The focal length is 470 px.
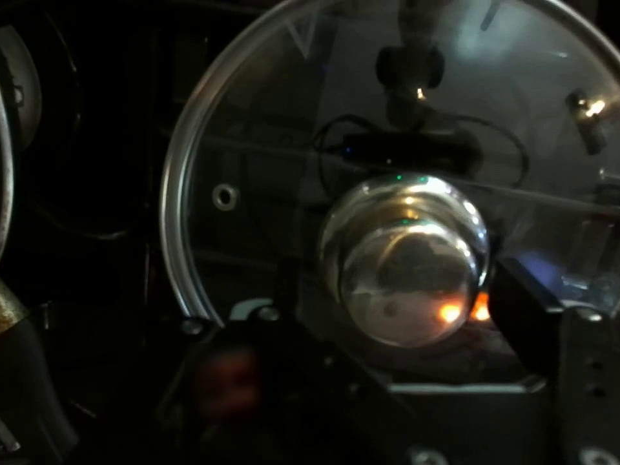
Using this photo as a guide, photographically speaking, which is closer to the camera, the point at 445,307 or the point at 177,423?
the point at 177,423

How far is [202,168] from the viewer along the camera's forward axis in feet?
0.633

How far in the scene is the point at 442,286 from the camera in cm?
15.5

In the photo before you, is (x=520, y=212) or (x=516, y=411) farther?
(x=520, y=212)

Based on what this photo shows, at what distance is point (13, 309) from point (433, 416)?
0.585ft

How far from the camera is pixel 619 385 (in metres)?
0.089

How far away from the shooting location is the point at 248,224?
201mm

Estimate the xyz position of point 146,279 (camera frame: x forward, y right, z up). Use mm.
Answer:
(250, -87, -25)

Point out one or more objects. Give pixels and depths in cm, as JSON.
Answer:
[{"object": "knob", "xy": [411, 284], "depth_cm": 15.5}]

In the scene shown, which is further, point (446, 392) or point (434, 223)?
point (434, 223)

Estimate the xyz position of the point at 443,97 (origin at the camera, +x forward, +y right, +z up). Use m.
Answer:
(0.177, 0.050, 0.050)

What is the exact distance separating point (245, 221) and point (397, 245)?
0.244ft

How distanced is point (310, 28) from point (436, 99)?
5.3cm

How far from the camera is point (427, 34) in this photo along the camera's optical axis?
16.9 cm

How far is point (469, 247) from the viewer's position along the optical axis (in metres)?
0.156

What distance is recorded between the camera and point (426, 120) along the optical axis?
18.1 centimetres

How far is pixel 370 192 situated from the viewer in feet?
0.555

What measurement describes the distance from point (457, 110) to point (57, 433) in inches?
7.91
